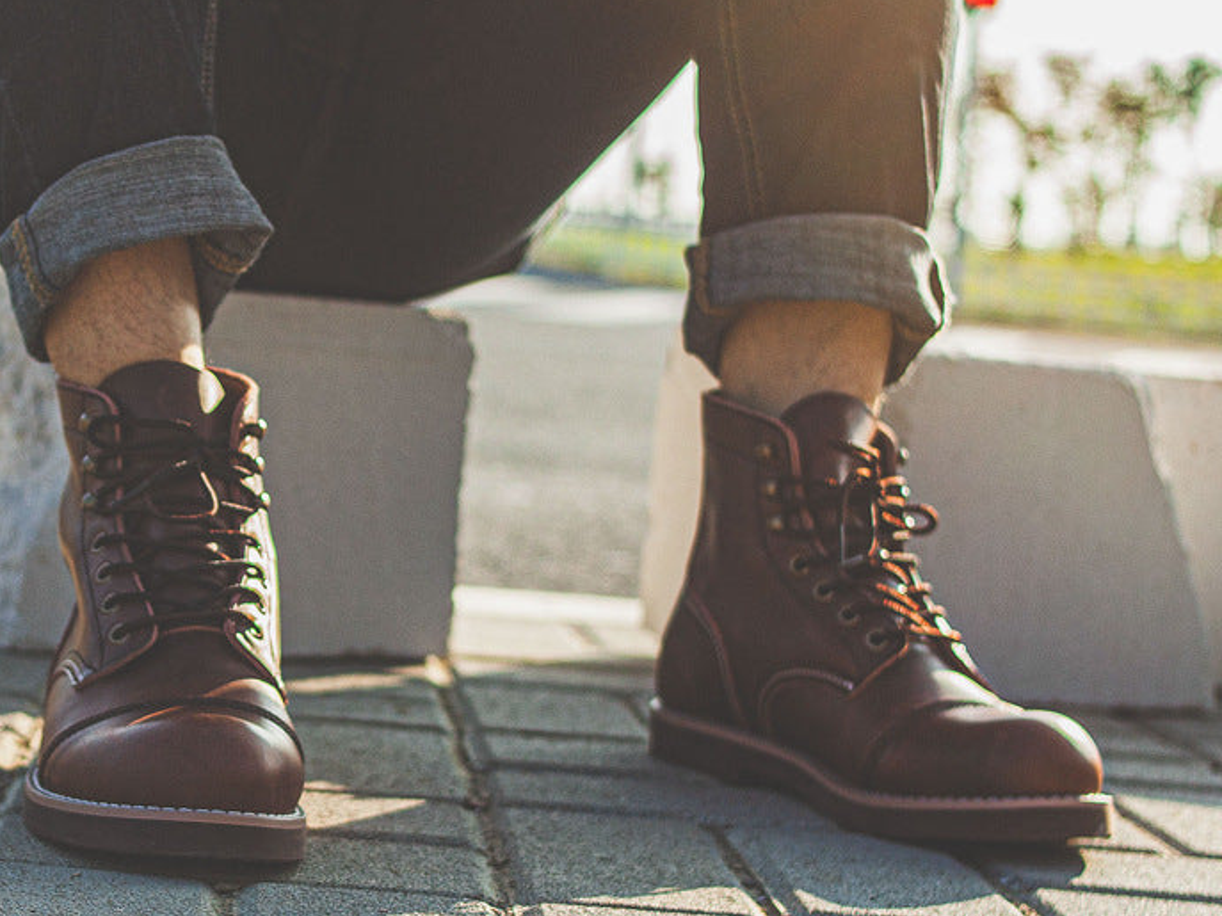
The length of the boot toe cap near x=180, y=762 is about 10.0 cm.
The distance from the paving stone near x=870, y=879 to the rolled denim cuff near x=132, y=219 is 40.8 cm.
